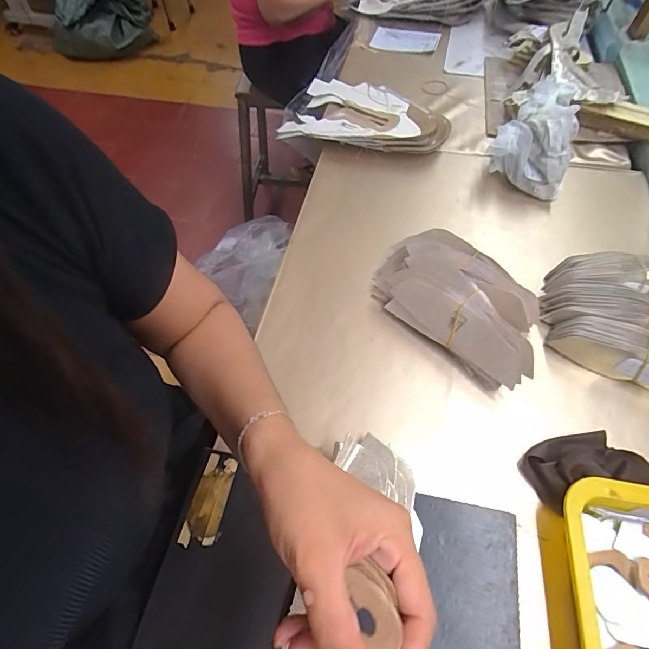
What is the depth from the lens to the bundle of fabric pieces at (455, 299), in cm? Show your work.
Opposite edges: (382, 262), (533, 376)
True size parallel to the image plane ≈ 22.8 cm
Size in the image = √((533 - 382)² + (376 - 262)²) = 189 px
Focal length ≈ 400 px
Distance = focal length × true size / size in the image = 400 × 22.8 / 189 = 48.3 cm
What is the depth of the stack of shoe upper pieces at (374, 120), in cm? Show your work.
Opposite edges: (285, 120), (447, 138)
True size parallel to the image plane ≈ 30.1 cm
Size in the image = √((447 - 285)² + (138 - 120)²) = 163 px
Distance = focal length × true size / size in the image = 400 × 30.1 / 163 = 73.9 cm
